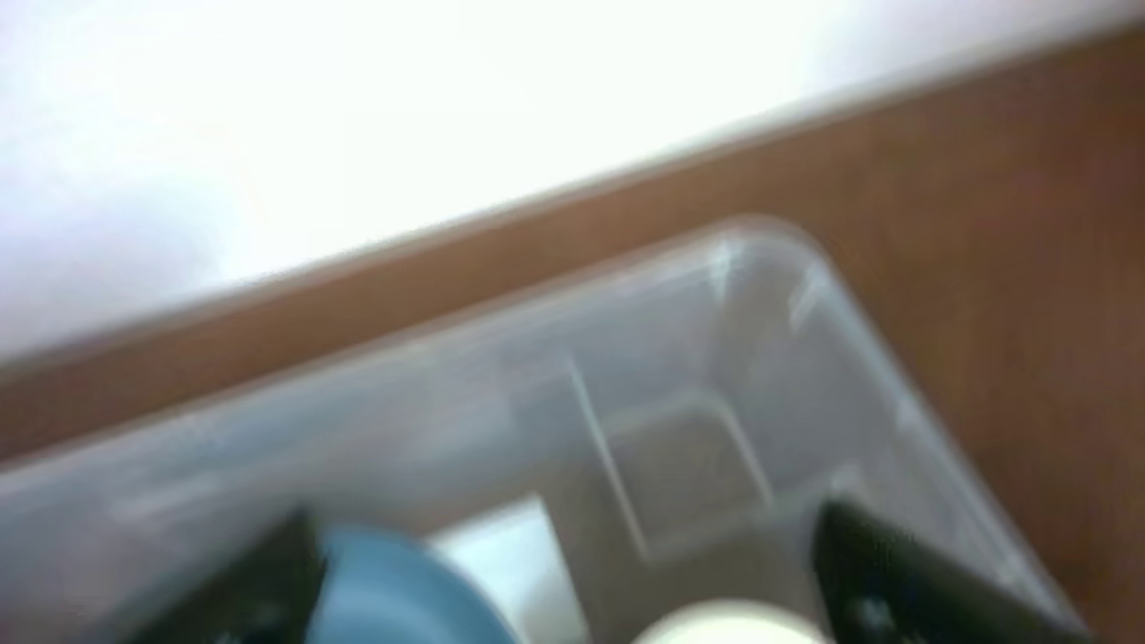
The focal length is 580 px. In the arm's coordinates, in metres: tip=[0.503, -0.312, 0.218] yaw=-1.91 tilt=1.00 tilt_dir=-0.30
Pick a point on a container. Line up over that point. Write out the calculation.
Container: at (677, 394)
Where the gripper would land: (596, 624)
Error right in the picture ≈ 0.048 m
Error up in the picture ≈ 0.117 m
Picture right, in the arm's axes = (cos(yaw), sin(yaw)) = (cos(-1.91), sin(-1.91)) = (-0.333, -0.943)
Picture up, in the arm's axes = (-sin(yaw), cos(yaw)) = (0.943, -0.333)
Move = error right * picture right + error up * picture up = 0.048 * (-0.333, -0.943) + 0.117 * (0.943, -0.333) = (0.094, -0.084) m
New position = tip + move = (0.503, -0.312) + (0.094, -0.084) = (0.597, -0.396) m
Length of the move = sqrt(0.094^2 + (-0.084)^2) = 0.126 m
Lined up before moving (within 0.02 m)? 0.126 >= 0.02, so no
